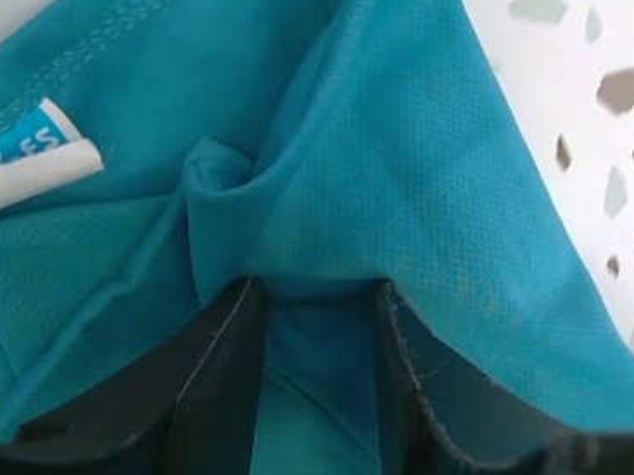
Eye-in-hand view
**Question:** If you guide a person facing the camera toward the small white tag at (37, 158) by clock directions, with 12 straight ahead, is it closer to 3 o'clock or 9 o'clock?
[A] 3 o'clock
[B] 9 o'clock
**Answer:** A

**Question:** After mirroring the image top-to-bottom, is the small white tag at (37, 158) on the right or left side?
[A] right
[B] left
**Answer:** B

